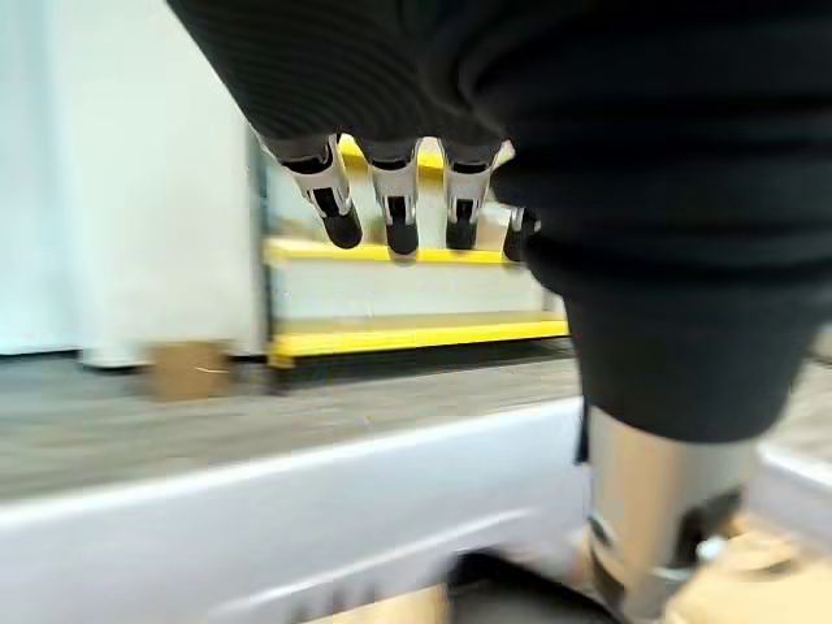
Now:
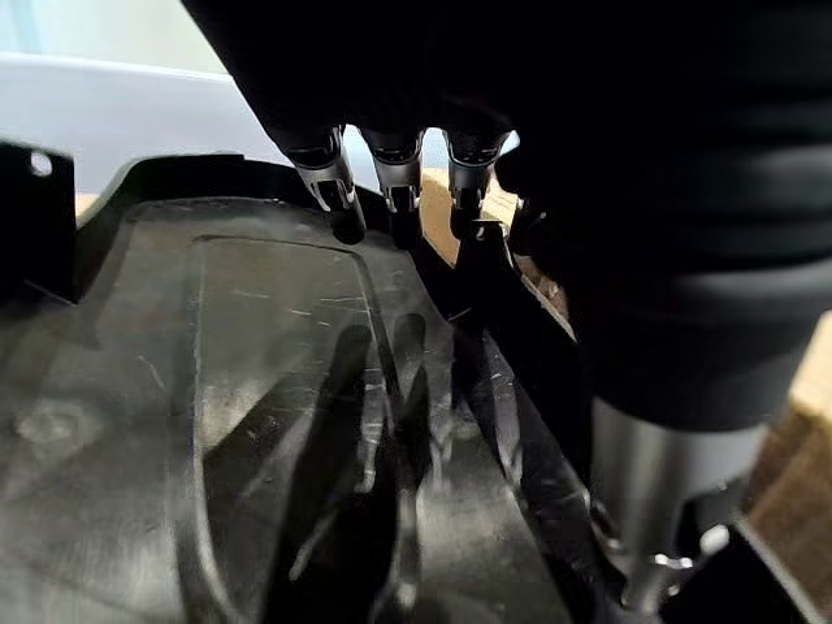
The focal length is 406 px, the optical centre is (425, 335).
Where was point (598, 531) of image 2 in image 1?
on the gripper
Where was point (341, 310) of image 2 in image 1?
out of view
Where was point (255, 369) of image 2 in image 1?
out of view
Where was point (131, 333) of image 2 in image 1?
out of view
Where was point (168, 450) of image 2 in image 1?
out of view
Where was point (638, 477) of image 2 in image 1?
on the gripper
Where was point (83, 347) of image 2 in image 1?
out of view
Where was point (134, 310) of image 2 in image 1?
out of view
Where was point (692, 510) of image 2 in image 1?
on the gripper
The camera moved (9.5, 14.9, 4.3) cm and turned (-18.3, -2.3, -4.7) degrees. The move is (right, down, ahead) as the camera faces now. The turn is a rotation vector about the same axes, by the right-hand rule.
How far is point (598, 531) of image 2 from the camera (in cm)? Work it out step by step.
In image 1: it moves with the camera, so can't triangulate
Estimated depth ≈ 8.0 cm
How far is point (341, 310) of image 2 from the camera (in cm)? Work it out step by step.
In image 1: out of view, so can't triangulate
Estimated depth ≈ 21.4 cm
